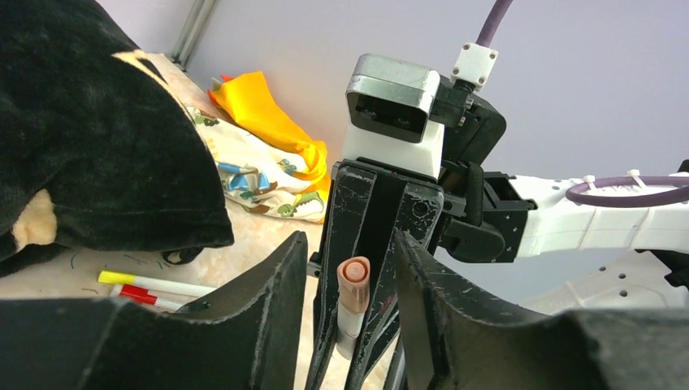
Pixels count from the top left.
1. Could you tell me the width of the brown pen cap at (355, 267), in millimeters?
11 millimeters
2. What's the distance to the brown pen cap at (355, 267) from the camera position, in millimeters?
131 millimeters
